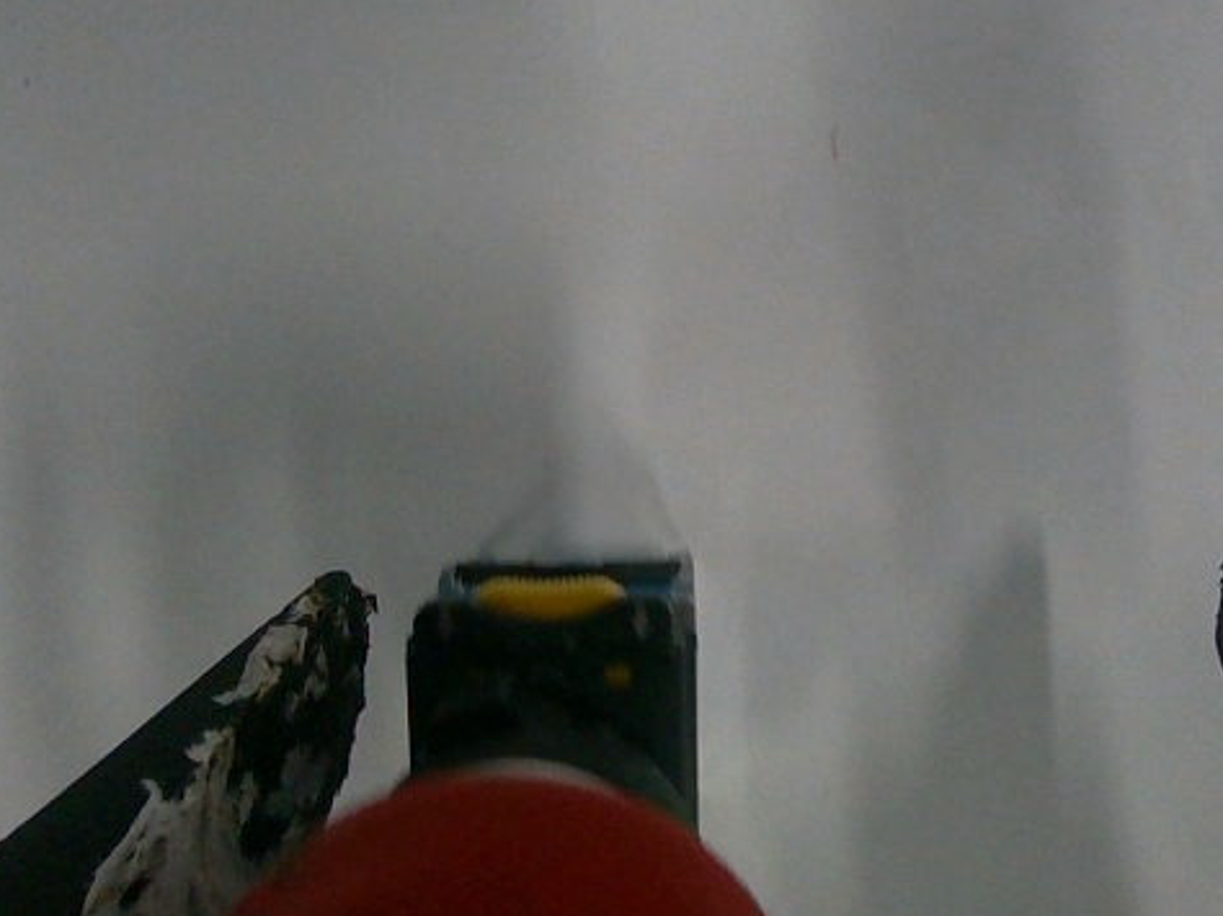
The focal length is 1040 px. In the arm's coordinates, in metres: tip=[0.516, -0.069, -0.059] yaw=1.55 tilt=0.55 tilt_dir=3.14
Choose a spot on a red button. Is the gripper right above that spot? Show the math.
Red button: pixel (501, 873)
Spot straight below the gripper: (793, 568)
Error right in the picture ≈ -0.020 m
Error up in the picture ≈ -0.006 m
Picture right, in the arm's axes = (cos(yaw), sin(yaw)) = (cos(1.55), sin(1.55)) = (0.021, 1.000)
Picture up, in the arm's axes = (-sin(yaw), cos(yaw)) = (-1.000, 0.021)
Move = error right × picture right + error up × picture up = -0.020 × (0.021, 1.000) + (-0.006) × (-1.000, 0.021) = (0.006, -0.020) m
New position = tip + move = (0.516, -0.069) + (0.006, -0.020) = (0.522, -0.089) m
Length of the move = √(0.006² + (-0.020)²) = 0.021 m
Lined up (within 0.02 m)? 0.021 ≥ 0.02, so no
